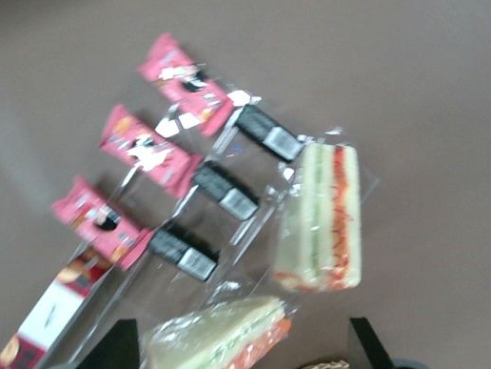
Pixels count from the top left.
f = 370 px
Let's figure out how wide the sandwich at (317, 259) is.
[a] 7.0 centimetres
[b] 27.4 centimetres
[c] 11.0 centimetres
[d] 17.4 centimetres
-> [a]
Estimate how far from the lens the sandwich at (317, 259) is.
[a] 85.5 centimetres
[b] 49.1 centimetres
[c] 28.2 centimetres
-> [c]
